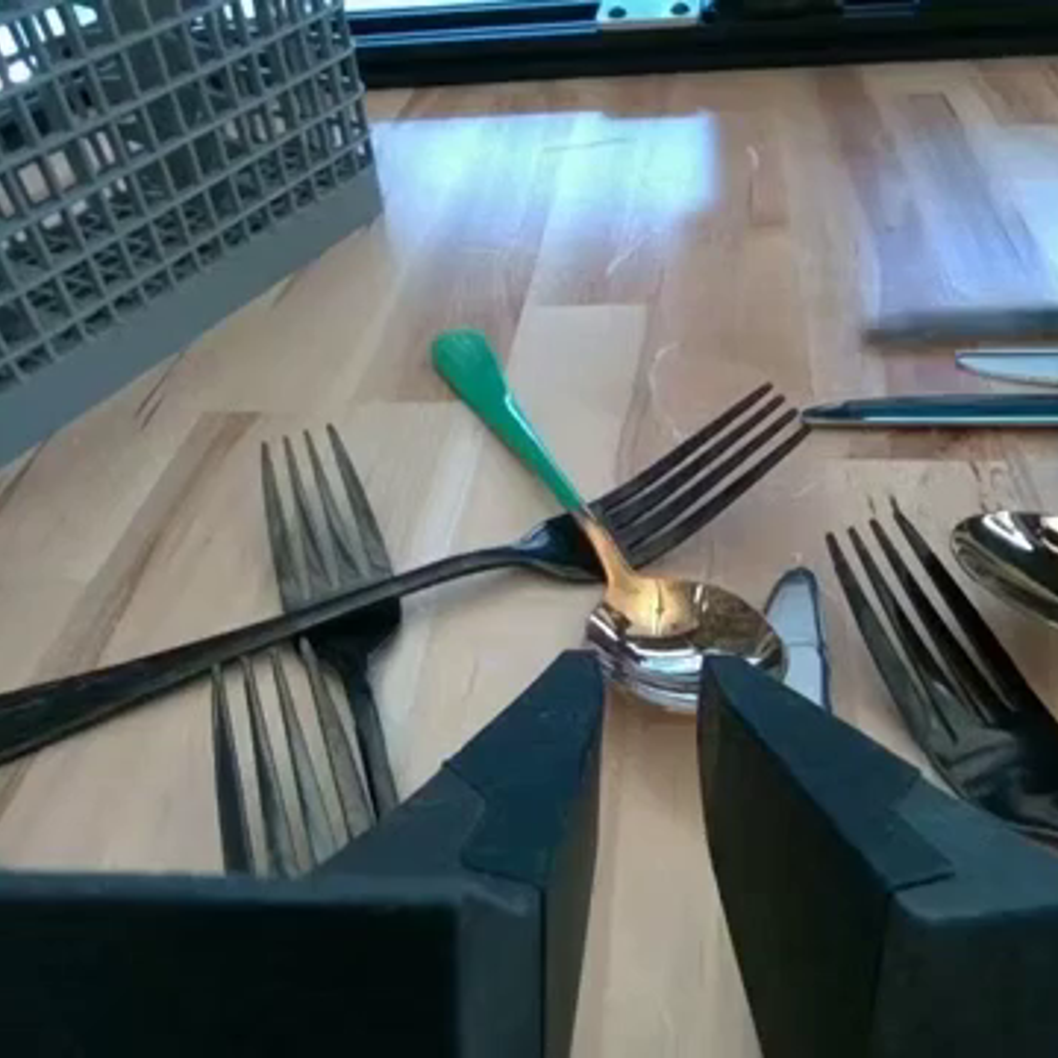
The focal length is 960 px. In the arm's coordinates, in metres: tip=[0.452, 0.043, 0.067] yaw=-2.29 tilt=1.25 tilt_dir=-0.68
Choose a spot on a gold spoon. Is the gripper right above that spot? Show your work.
Gold spoon: pixel (677, 624)
Spot straight below the gripper: (674, 987)
Offset right in the picture ≈ 0.006 m
Offset up in the picture ≈ 0.063 m
Picture right, in the arm's axes = (cos(yaw), sin(yaw)) = (cos(-2.29), sin(-2.29)) = (-0.659, -0.752)
Picture up, in the arm's axes = (-sin(yaw), cos(yaw)) = (0.752, -0.659)
Move = offset right * picture right + offset up * picture up = 0.006 * (-0.659, -0.752) + 0.063 * (0.752, -0.659) = (0.043, -0.046) m
Goal = tip + move = (0.452, 0.043) + (0.043, -0.046) = (0.495, -0.003) m
Distance to move = sqrt(0.043^2 + (-0.046)^2) = 0.063 m
Lined up (within 0.02 m)? 0.063 >= 0.02, so no
